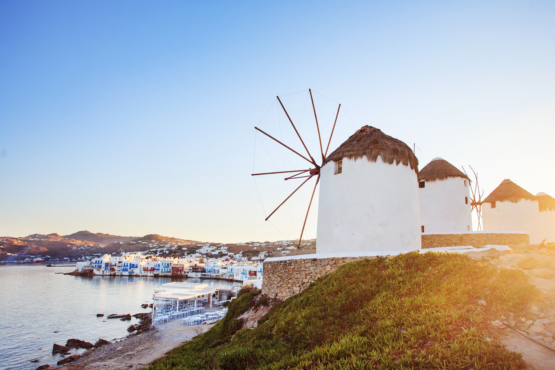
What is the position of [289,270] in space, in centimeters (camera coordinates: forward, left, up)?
(1164, -47, -336)

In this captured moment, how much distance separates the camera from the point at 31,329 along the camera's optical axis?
28.5m

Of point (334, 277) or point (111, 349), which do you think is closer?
point (334, 277)

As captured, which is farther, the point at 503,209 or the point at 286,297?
the point at 503,209

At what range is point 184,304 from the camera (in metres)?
37.4

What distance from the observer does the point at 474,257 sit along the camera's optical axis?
748 centimetres

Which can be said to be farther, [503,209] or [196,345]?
[503,209]

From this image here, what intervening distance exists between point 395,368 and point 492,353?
1303mm

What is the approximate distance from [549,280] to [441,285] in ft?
6.66

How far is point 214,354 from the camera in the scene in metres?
7.43

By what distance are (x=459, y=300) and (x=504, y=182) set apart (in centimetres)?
2325

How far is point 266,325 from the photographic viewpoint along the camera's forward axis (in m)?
7.79

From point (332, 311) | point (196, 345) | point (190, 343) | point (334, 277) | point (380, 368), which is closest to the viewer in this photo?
point (380, 368)

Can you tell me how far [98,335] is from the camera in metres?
26.6

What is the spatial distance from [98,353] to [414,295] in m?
23.5

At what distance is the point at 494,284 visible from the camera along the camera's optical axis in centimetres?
571

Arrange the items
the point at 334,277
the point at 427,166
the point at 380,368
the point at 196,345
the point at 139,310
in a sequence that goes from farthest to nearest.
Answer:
the point at 139,310 > the point at 427,166 > the point at 196,345 > the point at 334,277 > the point at 380,368

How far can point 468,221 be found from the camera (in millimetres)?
19250

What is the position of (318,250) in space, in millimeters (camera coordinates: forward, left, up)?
(13523, -1860, -3011)

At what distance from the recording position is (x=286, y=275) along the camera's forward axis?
11750 mm

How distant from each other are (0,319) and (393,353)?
43.3 m

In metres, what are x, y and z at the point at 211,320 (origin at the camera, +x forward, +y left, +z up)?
(28.14, 6.29, -12.88)

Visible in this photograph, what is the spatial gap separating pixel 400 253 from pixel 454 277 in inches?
97.4
